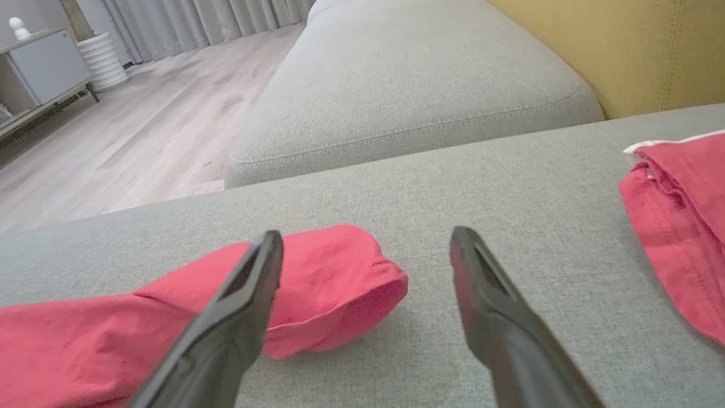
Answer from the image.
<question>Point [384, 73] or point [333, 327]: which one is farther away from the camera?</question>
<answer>point [384, 73]</answer>
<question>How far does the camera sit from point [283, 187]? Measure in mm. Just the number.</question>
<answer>424</answer>
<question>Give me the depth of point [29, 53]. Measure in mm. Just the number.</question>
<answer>2314</answer>
